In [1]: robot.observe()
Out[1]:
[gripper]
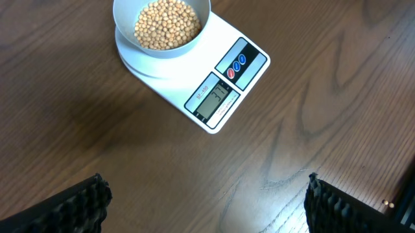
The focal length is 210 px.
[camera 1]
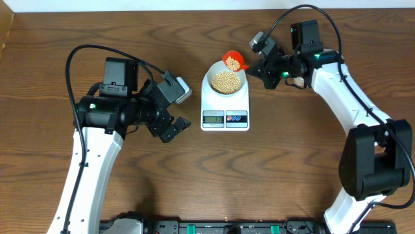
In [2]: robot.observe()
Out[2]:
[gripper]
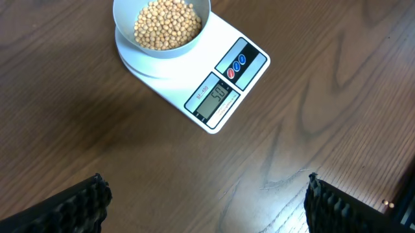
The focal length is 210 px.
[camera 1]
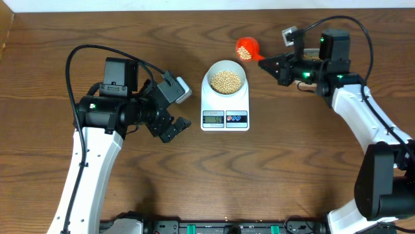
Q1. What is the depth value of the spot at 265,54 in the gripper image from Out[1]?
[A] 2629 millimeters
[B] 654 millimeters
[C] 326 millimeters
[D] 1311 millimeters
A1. C

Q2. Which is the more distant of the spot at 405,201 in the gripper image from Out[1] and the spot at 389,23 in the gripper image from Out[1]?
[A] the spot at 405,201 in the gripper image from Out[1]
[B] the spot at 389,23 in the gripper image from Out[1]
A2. B

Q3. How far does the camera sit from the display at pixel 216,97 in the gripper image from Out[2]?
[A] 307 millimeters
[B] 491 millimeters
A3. A

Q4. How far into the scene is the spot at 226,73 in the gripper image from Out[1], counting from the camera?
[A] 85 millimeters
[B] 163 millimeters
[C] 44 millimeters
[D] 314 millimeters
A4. D

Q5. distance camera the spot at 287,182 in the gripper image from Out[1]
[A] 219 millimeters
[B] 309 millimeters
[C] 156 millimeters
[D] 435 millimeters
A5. B

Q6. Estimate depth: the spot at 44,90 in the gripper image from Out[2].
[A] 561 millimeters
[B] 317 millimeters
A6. B

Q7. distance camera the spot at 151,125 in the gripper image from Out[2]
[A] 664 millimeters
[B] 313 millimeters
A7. B

